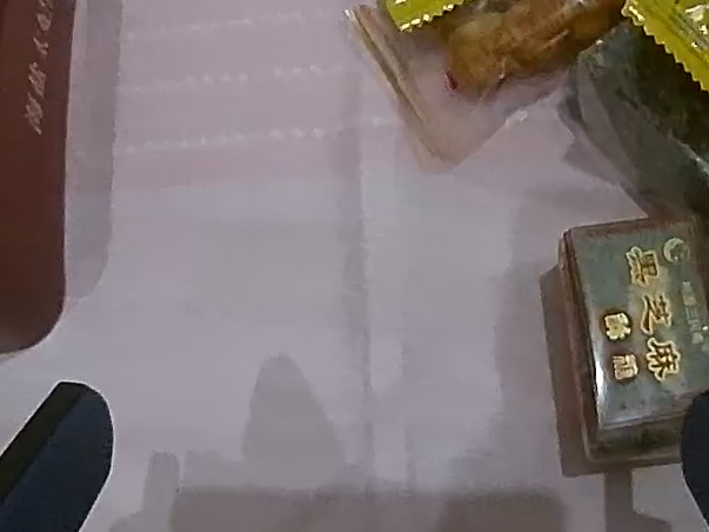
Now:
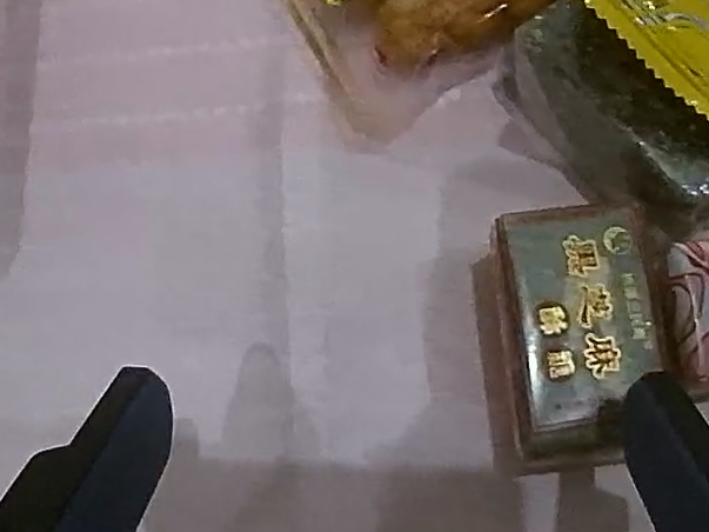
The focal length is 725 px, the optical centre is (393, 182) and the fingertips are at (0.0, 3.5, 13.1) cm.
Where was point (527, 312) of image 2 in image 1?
[593, 319]
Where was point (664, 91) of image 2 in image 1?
out of view
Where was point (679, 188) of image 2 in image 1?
out of view
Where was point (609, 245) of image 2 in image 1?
[669, 256]
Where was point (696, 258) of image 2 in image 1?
out of view
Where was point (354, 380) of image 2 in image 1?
[431, 386]
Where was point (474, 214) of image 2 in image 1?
[542, 229]
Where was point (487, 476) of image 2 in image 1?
[550, 473]
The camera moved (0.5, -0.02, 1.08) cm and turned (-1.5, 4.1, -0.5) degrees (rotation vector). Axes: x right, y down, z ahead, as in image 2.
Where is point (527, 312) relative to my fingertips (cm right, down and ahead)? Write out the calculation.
Same point in image 1: (593, 319)
Lens distortion: too large to triangulate
Depth by eye ≈ 13.4 cm
Right of the camera = (x - centre x) · depth / focal length = (527 - 393) · 13.4 / 725 = 2.5 cm
Down from the camera = (y - centre y) · depth / focal length = (312 - 182) · 13.4 / 725 = 2.4 cm
Offset = (right, down, depth) - fingertips = (2.5, 2.4, 13.4) - (0.0, 3.5, 13.1) = (2.5, -1.1, 0.3) cm
Between the fingers? maybe
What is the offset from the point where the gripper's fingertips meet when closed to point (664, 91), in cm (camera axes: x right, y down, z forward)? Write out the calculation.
Same point in image 1: out of view, so can't triangulate
Depth by eye ≈ 14.8 cm
Right of the camera ≈ 5.9 cm
Down from the camera ≈ -2.0 cm
Offset = (right, down, depth) - fingertips = (5.9, -2.0, 14.8) - (0.0, 3.5, 13.1) = (5.9, -5.5, 1.7) cm
Between the fingers? no
